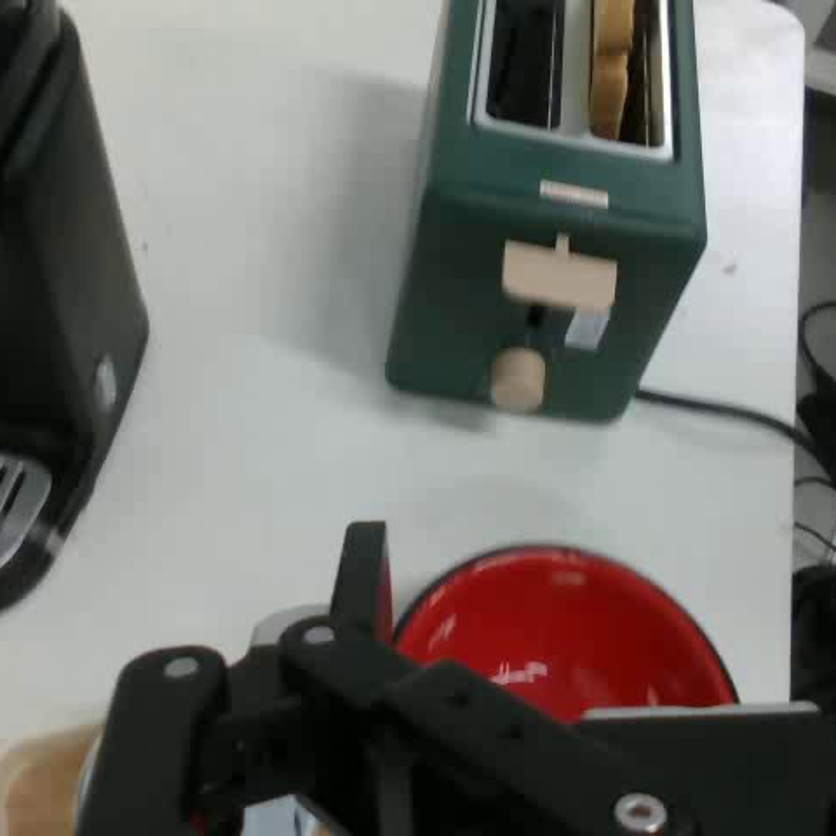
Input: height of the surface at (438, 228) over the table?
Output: 13.8 cm
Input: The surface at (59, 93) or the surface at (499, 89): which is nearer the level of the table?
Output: the surface at (499, 89)
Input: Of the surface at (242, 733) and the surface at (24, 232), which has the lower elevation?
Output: the surface at (24, 232)
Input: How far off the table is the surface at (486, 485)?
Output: 0.0 cm
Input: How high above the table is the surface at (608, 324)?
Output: 9.3 cm
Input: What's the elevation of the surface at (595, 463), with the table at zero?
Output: 0.0 cm
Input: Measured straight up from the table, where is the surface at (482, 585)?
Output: 3.1 cm
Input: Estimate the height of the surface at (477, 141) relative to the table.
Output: 16.0 cm
